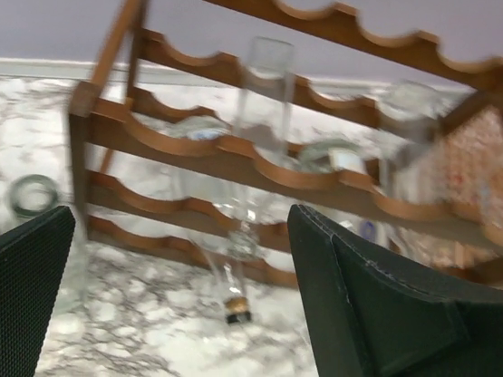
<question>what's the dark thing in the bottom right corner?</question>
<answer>It's one of the gripper's black fingers.</answer>
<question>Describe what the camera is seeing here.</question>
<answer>A wooden rack with scalloped rails holds clear glassware above a white and grey marbled surface, with black gripper fingers in the foreground.</answer>
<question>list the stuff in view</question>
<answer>A wooden rack, several pieces of clear glassware, a marbled surface and two black gripper fingers.</answer>
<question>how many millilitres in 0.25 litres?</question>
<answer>0.25 litres is 250 millilitres.</answer>
<question>Give the straight-line distance between the rack @ (191, 155) and the tool tip.</question>
<answer>14.0 centimeters in a straight line.</answer>
